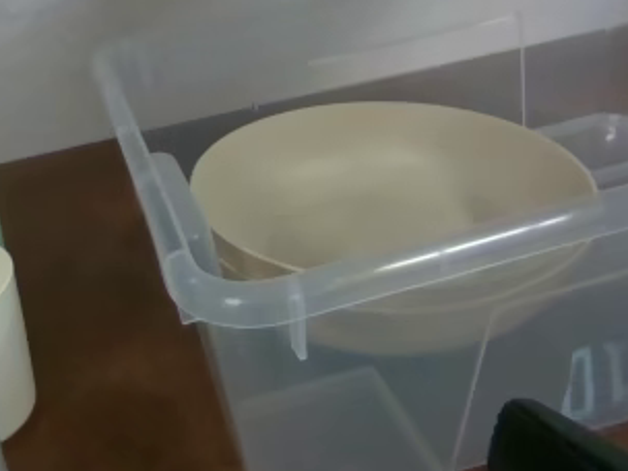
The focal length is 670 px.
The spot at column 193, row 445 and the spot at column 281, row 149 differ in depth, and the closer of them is the spot at column 193, row 445.
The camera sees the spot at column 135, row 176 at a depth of 25 cm.
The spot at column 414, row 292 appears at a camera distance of 20 cm.
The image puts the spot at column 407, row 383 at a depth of 24 cm.
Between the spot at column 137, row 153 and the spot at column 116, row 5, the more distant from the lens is the spot at column 116, row 5.
